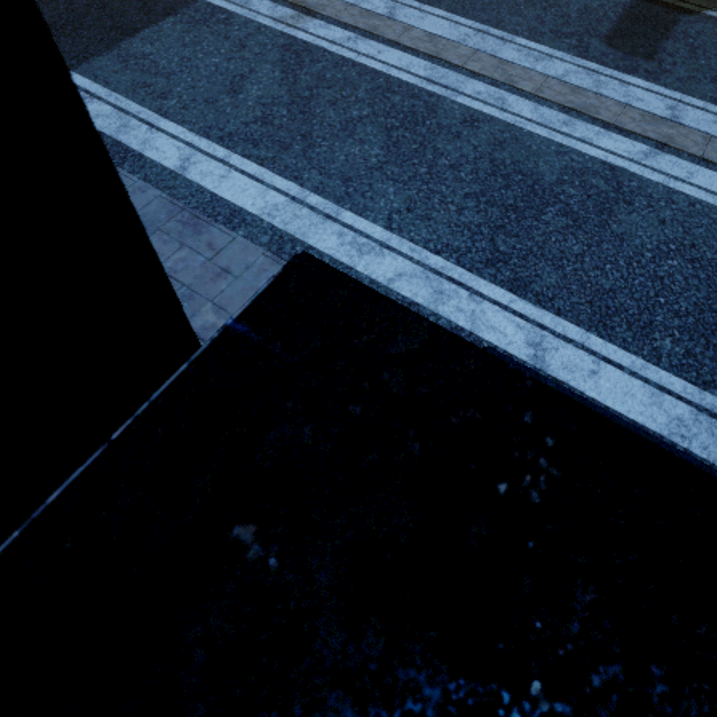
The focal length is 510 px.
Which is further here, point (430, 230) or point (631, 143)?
point (631, 143)

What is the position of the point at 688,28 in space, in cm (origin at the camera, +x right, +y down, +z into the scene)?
(580, -582, 853)

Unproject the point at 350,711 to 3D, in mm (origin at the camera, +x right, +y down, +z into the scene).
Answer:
(-8, 355, 544)

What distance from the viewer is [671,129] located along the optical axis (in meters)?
7.08

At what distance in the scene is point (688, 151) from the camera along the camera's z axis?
6837 millimetres

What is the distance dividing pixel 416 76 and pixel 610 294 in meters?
4.62

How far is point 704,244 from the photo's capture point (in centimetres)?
601

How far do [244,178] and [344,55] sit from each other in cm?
318

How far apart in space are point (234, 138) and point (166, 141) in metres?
0.92

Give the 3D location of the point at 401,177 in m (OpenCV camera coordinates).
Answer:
(0.57, -2.38, 6.55)

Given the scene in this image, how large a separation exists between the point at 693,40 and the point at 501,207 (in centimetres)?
567

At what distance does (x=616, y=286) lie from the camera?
18.7 feet

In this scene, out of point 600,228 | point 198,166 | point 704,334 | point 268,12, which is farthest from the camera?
point 268,12

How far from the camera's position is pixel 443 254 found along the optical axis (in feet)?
19.4

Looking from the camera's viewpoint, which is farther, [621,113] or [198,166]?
[621,113]

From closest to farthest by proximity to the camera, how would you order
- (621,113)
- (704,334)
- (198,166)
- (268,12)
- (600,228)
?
(704,334) < (600,228) < (198,166) < (621,113) < (268,12)

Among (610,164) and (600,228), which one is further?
(610,164)

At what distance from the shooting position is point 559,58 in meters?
7.99

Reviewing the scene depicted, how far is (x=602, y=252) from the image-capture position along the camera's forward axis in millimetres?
5932

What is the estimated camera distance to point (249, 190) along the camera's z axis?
21.0 feet

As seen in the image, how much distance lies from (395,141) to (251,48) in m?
3.20

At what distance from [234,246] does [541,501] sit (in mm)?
5742

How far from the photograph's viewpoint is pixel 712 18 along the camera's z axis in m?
8.71
